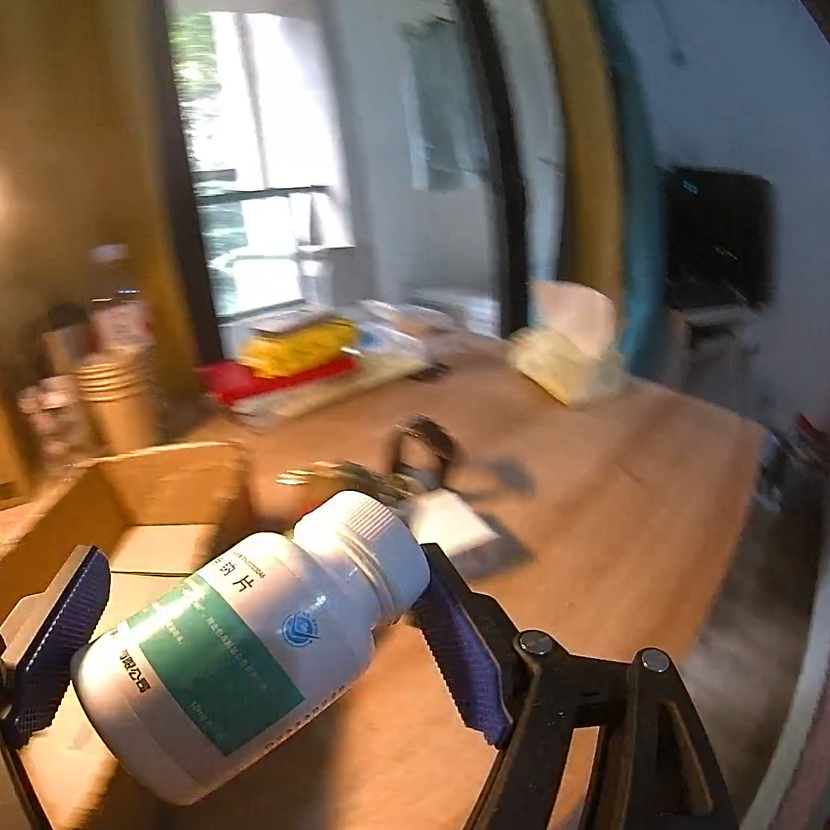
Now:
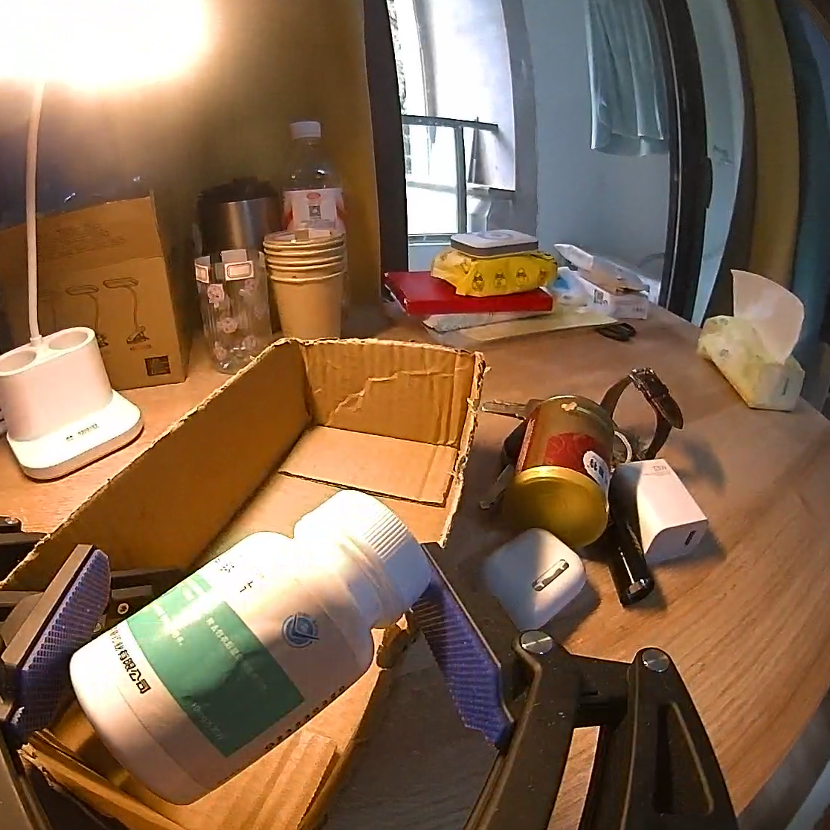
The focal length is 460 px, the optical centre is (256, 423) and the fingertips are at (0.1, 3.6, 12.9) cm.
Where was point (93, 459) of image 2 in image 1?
out of view
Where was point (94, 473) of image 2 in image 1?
out of view
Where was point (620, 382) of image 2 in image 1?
[394, 434]
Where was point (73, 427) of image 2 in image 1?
out of view
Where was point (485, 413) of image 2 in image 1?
[285, 484]
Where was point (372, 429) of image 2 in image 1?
[174, 521]
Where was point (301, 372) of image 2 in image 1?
[109, 483]
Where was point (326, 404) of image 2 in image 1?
[135, 507]
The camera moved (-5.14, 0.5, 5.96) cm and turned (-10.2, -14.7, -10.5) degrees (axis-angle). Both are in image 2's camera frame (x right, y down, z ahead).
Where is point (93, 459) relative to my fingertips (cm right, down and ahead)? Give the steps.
Match in image 1: out of view, so can't triangulate
Depth ≈ 31.6 cm
Right of the camera ≈ -11.7 cm
Down from the camera ≈ 2.7 cm
From the fingertips = (right, down, depth) − fingertips = (-11.7, 2.7, 31.6) − (0.1, 3.6, 12.9) = (-11.8, -0.9, 18.7) cm
Would the fingertips close on that exact spot? no
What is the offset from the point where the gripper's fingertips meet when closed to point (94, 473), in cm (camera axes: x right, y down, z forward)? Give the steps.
Match in image 1: out of view, so can't triangulate
Depth ≈ 30.6 cm
Right of the camera ≈ -11.3 cm
Down from the camera ≈ 3.5 cm
From the fingertips = (right, down, depth) − fingertips = (-11.3, 3.5, 30.6) − (0.1, 3.6, 12.9) = (-11.4, -0.1, 17.7) cm
Would the fingertips close on that exact spot? no
